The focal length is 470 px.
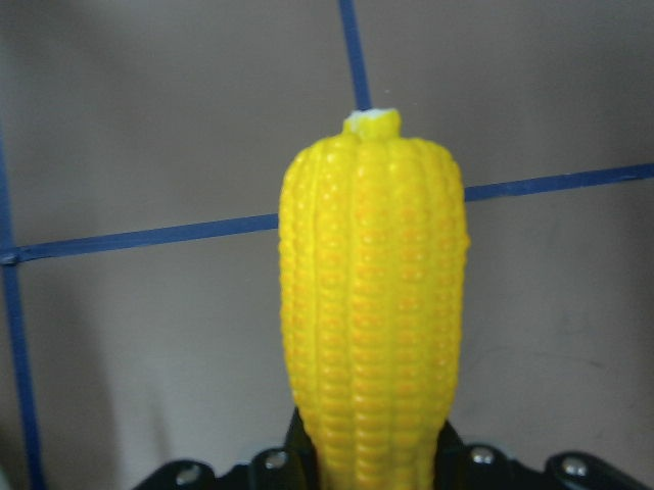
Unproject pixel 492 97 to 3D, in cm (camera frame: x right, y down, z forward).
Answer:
(11.0, -10.0, 31.8)

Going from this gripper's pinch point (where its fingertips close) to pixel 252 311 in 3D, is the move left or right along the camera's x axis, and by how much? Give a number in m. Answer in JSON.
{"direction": "left", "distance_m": 0.061}

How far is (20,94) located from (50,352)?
0.553ft

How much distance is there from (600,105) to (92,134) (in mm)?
339

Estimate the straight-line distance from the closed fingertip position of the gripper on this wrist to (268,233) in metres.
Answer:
0.172

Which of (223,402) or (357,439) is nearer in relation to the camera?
(357,439)

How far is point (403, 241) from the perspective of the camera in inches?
4.33

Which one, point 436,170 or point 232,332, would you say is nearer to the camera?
point 436,170

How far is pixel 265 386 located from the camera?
12.18 inches

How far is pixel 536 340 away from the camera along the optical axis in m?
0.317

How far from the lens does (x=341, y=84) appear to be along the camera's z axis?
0.314 metres

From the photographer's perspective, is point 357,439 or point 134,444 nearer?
point 357,439

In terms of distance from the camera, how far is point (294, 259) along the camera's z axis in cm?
12.0

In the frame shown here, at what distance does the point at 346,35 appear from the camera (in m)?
0.314

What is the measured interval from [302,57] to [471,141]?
125 mm

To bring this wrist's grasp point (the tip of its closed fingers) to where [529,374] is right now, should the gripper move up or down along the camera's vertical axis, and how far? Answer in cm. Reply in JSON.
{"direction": "down", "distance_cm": 2.7}

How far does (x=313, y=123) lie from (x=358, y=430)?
234 millimetres

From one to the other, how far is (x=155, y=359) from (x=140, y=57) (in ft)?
0.647

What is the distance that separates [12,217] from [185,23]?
16.9 centimetres

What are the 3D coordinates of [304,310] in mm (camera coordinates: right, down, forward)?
(-6, 16, 119)

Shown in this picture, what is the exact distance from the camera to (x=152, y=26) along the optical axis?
1.015ft

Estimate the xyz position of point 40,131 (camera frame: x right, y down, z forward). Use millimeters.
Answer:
(-186, -75, 306)

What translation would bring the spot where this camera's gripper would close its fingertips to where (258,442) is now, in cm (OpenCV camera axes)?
(-5.8, 7.0, 14.8)

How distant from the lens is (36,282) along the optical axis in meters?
0.304

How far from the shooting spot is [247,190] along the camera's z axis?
1.019 feet
